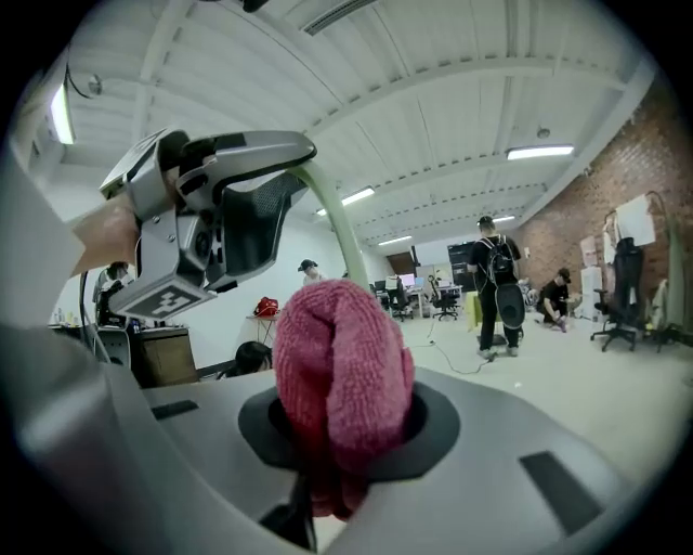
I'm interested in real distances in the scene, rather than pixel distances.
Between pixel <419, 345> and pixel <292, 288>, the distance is 2.64m.
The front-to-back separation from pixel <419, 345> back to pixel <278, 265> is 0.63m.
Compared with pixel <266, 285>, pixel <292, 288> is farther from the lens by 0.51m.
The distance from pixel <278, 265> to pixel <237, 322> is 1.33m.
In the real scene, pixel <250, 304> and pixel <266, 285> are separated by 0.46m, point to point.
